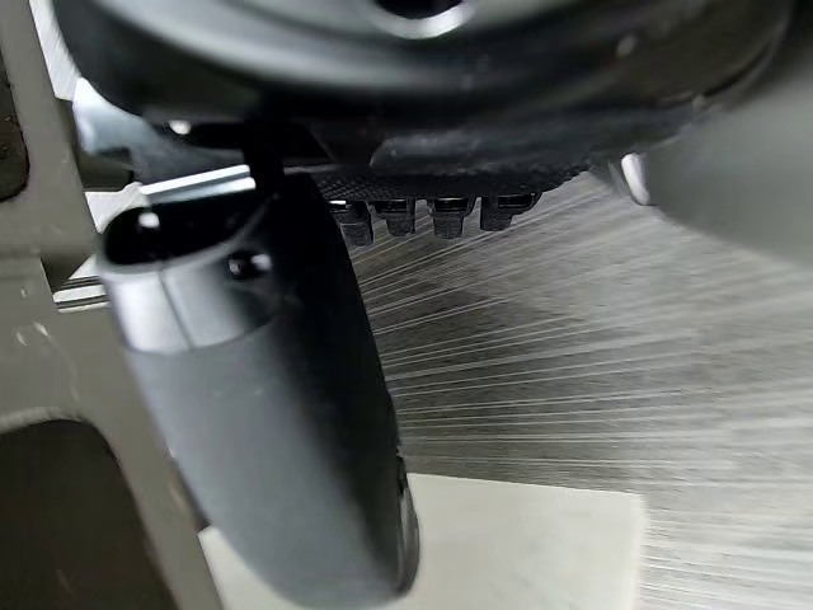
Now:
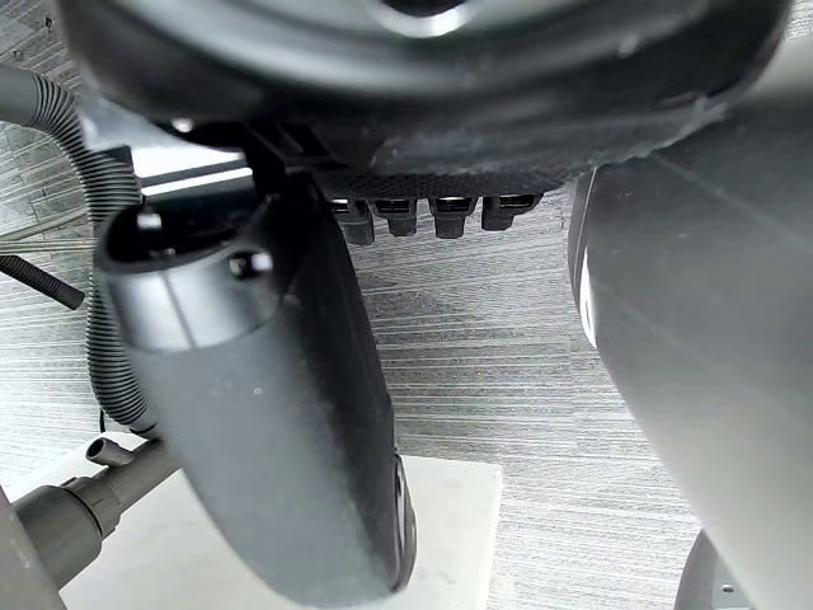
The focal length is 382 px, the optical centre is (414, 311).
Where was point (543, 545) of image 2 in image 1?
[712, 603]
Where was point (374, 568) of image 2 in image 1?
on the gripper
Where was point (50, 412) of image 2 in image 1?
hidden
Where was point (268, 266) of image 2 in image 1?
on the gripper
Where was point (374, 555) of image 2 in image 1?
on the gripper
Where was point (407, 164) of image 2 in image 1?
on the gripper
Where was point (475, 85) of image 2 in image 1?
on the gripper
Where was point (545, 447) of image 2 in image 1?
[693, 470]
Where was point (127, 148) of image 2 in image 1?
on the gripper
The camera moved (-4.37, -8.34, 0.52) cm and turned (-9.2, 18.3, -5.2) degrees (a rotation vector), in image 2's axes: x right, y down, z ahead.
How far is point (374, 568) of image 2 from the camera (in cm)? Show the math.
Same point in image 1: it moves with the camera, so can't triangulate
Depth ≈ 7.1 cm
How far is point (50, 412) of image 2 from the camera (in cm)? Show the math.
Same point in image 1: hidden, so can't triangulate
Depth ≈ 105.7 cm
